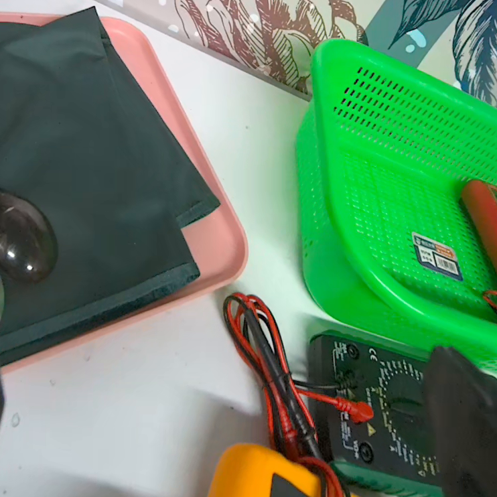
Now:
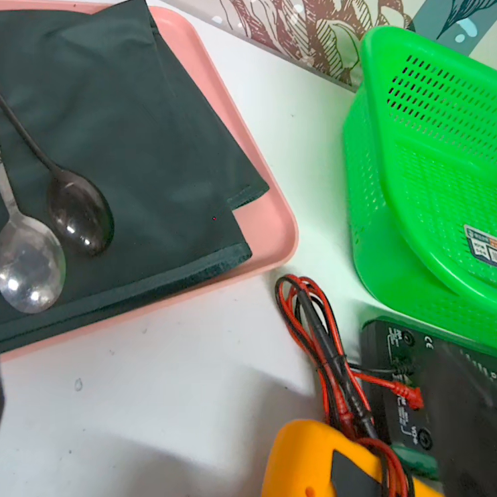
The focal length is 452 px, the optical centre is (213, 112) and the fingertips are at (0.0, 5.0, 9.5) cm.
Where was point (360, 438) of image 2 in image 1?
[302, 457]
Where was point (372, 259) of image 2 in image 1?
[320, 273]
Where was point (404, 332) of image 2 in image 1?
[350, 345]
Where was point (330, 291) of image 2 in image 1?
[278, 307]
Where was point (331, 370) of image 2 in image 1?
[276, 388]
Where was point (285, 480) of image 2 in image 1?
out of view
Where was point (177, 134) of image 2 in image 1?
[127, 150]
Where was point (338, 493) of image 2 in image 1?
out of view
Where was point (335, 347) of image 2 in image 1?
[280, 366]
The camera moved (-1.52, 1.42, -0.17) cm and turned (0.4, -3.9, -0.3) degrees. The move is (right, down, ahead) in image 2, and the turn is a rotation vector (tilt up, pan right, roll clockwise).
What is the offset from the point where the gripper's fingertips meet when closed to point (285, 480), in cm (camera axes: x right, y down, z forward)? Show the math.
Same point in image 1: out of view, so can't triangulate
Depth ≈ 21.1 cm
Right of the camera ≈ 3.3 cm
Down from the camera ≈ 16.2 cm
From the fingertips = (right, down, depth) - fingertips = (3.3, 16.2, 21.1) - (0.0, 5.0, 9.5) = (3.3, 11.2, 11.6) cm
If I closed now, would that point be between the fingertips? no
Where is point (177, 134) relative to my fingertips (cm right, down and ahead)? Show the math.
Same point in image 1: (127, 150)
Lens distortion: small
Corrected for the turn = (127, 150) rotated by (-0.4, 3.9, 0.3) degrees = (158, 152)
Parallax in x = 158 - 177 = -19 px
Pixels from centre = 158 - 213 = -55 px
Depth = (focal length · move right - pixels from centre · move ahead) / parallax = (452 · (-1.52) - (-55) · (-0.17)) / (-19) = (-687.04 - 9.35) / (-19) = -696.39 / (-19) = 36.7 cm
Right of the camera = (x - centre x) · depth / focal length = (177 - 213) · 36.7 / 452 = -2.9 cm
Down from the camera = (y - centre y) · depth / focal length = (134 - 112) · 36.7 / 452 = 1.8 cm
From the fingertips = (right, down, depth) - fingertips = (-2.9, 1.8, 36.7) - (0.0, 5.0, 9.5) = (-2.9, -3.2, 27.2) cm
If I closed now, would that point be between the fingertips? no
